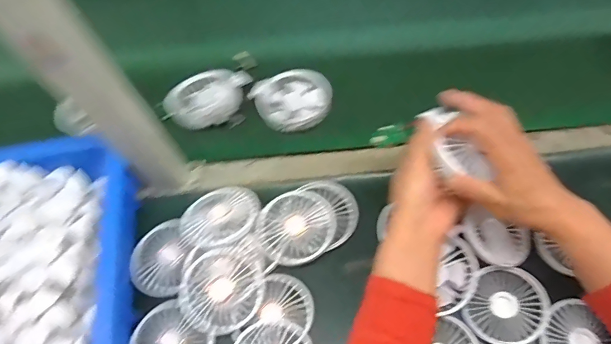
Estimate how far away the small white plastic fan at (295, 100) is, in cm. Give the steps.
Endpoints: (248, 96), (332, 96)
Real size ≈ 11.9 cm
Size in pixels = 332 - 248 = 84 px
Focal length ≈ 420 px
Distance = focal length · real size / size in pixels = 420 · 11.9 / 84 = 59.5 cm
